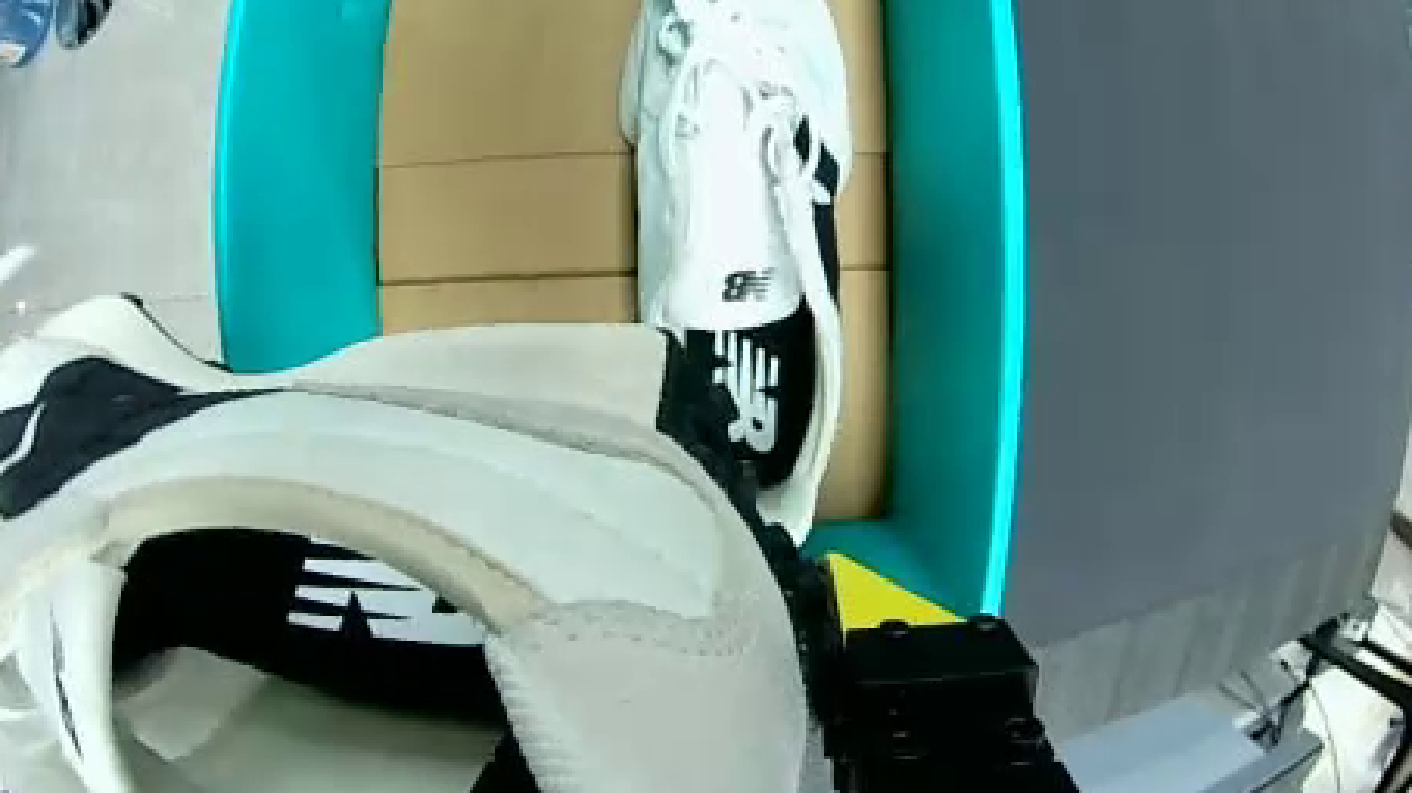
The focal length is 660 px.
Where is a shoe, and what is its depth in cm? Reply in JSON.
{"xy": [735, 91], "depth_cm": 24.0}
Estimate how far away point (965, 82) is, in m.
0.245
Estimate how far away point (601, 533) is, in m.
0.074
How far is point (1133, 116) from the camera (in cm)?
37.4
